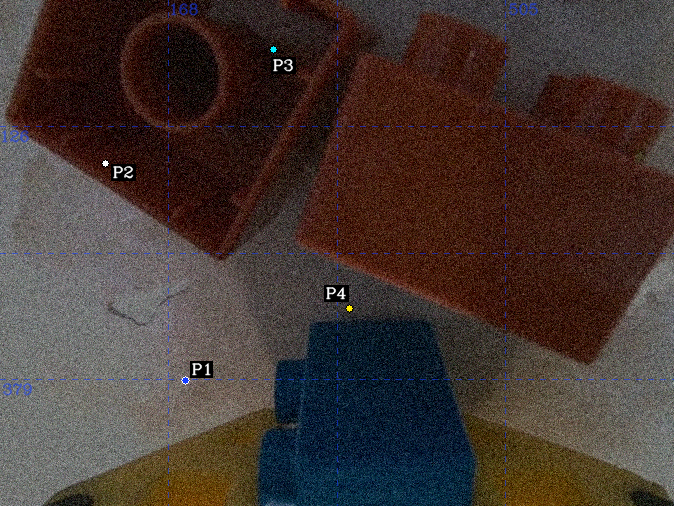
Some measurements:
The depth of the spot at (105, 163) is 6.5 cm.
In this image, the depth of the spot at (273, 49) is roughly 7.6 cm.
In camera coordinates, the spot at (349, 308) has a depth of 8.8 cm.
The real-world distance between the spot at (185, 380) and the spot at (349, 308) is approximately 3.6 cm.
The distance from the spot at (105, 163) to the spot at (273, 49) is 2.9 cm.
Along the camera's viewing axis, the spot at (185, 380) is 10.1 cm out.
